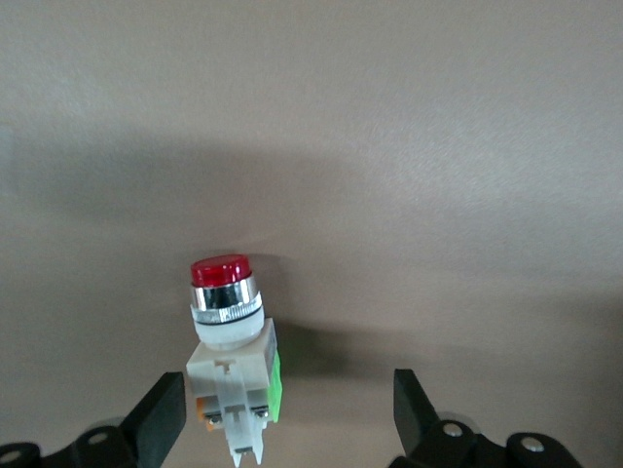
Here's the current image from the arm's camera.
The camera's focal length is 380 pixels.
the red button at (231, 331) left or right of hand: left
